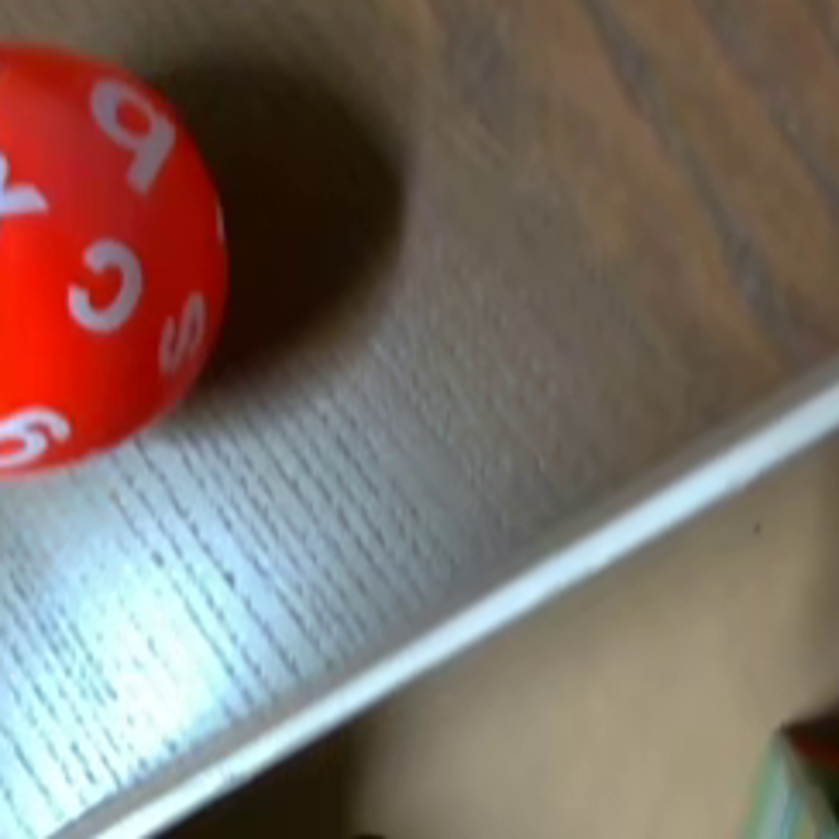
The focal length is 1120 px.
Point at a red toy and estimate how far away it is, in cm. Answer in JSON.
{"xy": [1, 232], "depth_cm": 14.0}
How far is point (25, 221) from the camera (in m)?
0.140
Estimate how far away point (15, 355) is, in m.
0.142
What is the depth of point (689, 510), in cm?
17.1
